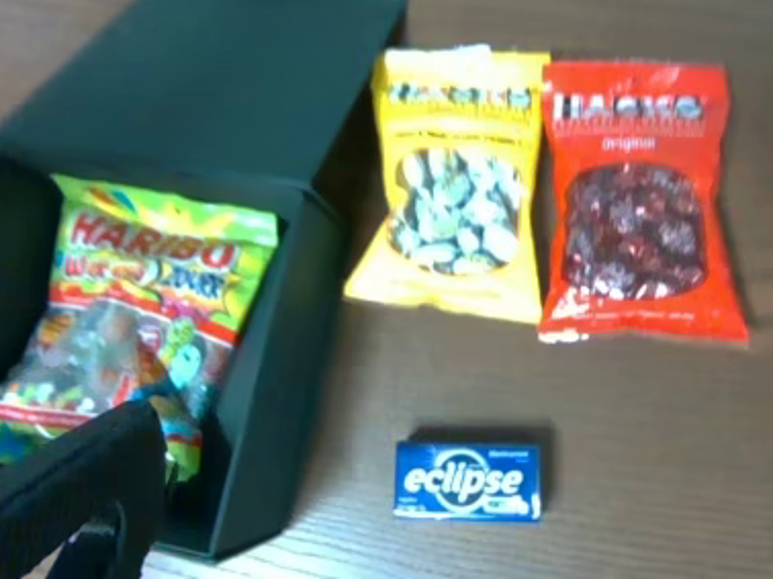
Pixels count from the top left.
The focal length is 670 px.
To centre the red snack packet at (634, 119) in a zoomed-in view, which direction should the image itself be dragged, left or right?
=> Left.
If a curtain were drawn across the photo starting from the left edge, would the red snack packet at (634, 119) be hidden before the centre is?
=> No.
